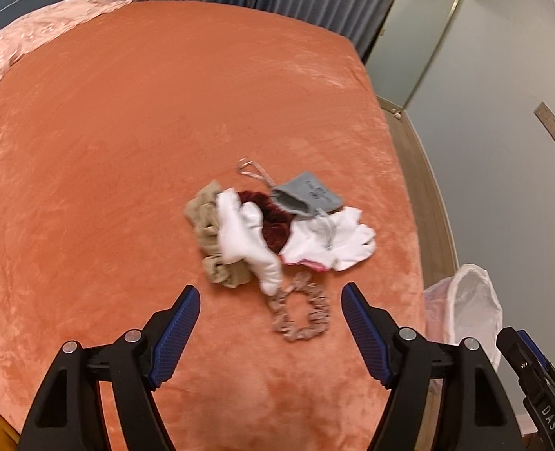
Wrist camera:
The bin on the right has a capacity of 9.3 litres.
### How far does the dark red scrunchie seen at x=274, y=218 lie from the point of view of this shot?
About 286 mm.

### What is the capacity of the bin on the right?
9.3 litres

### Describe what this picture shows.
A black two-fingered gripper is above a small pile of fabric items on an orange-red cover, with a lined bin off to the right.

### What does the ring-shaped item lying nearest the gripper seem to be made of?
It seems to be made of soft, gathered fabric.

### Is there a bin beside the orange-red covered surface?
Yes, on the right.

